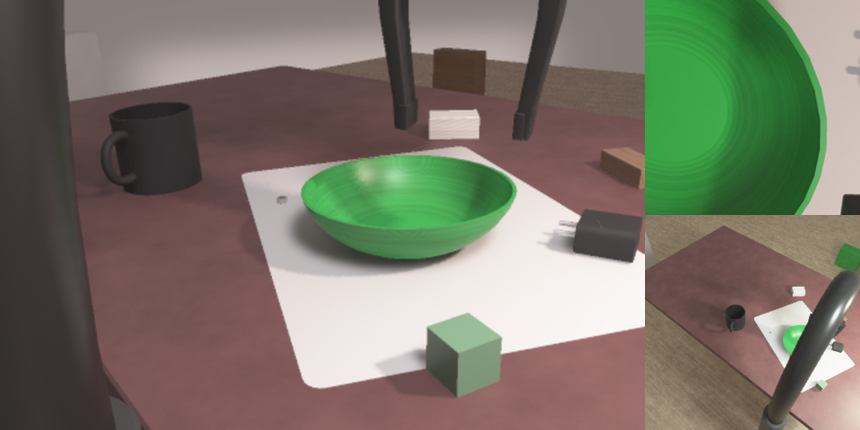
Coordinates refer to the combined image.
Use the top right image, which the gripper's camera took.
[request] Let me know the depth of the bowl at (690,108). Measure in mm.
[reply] 207 mm
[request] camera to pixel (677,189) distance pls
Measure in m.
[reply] 0.223 m
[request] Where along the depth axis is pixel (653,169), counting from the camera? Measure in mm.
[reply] 223 mm
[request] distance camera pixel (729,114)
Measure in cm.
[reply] 20.7 cm
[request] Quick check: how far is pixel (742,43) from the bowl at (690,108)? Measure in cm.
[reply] 5.1 cm
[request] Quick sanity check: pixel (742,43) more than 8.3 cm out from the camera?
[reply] Yep
